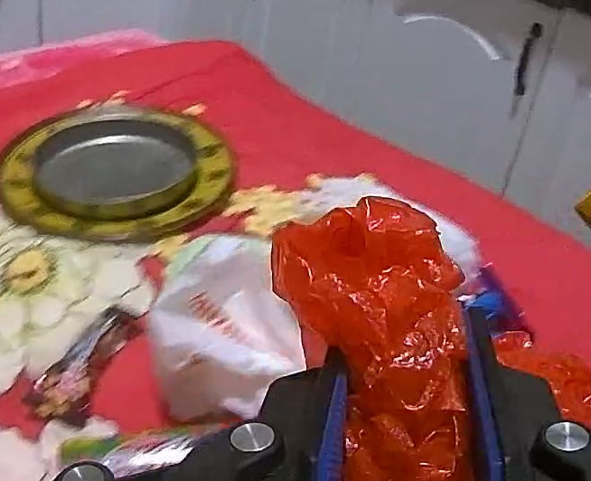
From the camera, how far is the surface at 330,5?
44.1 inches

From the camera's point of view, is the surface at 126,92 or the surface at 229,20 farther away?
the surface at 229,20

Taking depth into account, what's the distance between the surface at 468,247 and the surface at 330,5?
37.5 inches

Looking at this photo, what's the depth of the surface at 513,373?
3.6 inches

